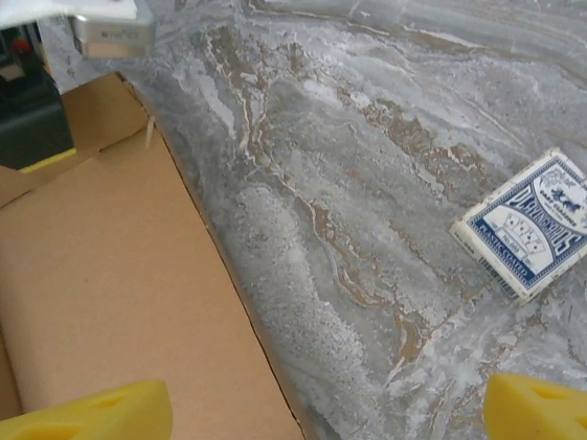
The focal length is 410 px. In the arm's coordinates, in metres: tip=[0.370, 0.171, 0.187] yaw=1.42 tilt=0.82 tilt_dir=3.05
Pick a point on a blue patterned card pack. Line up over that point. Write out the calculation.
Blue patterned card pack: at (539, 223)
Spot straight below the gripper: (343, 400)
Error right in the picture ≈ 0.128 m
Error up in the picture ≈ 0.102 m
Picture right, in the arm's axes = (cos(yaw), sin(yaw)) = (cos(1.42), sin(1.42)) = (0.150, 0.989)
Picture up, in the arm's axes = (-sin(yaw), cos(yaw)) = (-0.989, 0.150)
Move = error right * picture right + error up * picture up = 0.128 * (0.150, 0.989) + 0.102 * (-0.989, 0.150) = (-0.082, 0.142) m
New position = tip + move = (0.370, 0.171) + (-0.082, 0.142) = (0.288, 0.313) m
Distance to move = sqrt((-0.082)^2 + 0.142^2) = 0.164 m
Lined up already (within 0.02 m)? 0.164 >= 0.02, so no
